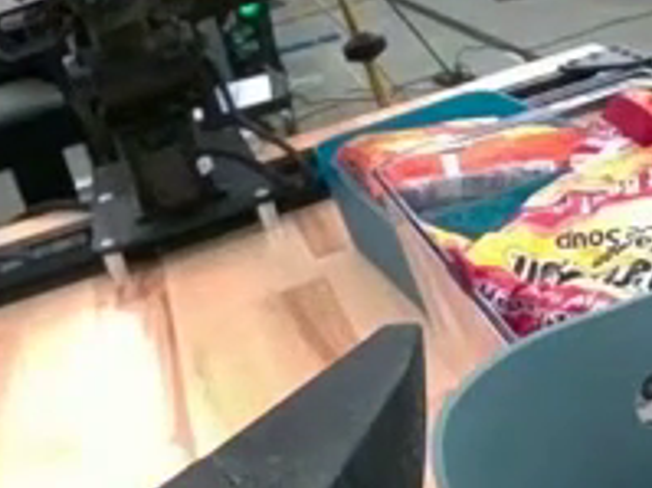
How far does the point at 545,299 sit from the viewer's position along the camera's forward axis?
36.0 cm

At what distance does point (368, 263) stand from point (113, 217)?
0.222 m

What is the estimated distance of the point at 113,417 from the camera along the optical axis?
0.582 metres

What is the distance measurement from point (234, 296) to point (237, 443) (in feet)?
1.967

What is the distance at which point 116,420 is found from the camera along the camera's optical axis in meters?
0.577

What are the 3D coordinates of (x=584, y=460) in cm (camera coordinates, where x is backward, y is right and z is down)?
(-28.9, 7.2, 6.0)

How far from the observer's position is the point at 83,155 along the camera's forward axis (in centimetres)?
111.3

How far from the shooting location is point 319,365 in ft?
1.862

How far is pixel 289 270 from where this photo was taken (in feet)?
2.259

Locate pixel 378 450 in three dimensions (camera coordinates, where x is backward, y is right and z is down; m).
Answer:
(-0.083, 0.004, 0.016)

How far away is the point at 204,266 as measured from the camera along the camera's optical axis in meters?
0.734

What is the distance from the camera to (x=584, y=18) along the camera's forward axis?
4.032 meters

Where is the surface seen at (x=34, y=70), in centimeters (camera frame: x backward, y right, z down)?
(-114.4, -29.0, -18.0)

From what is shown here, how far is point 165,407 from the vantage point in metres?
0.576
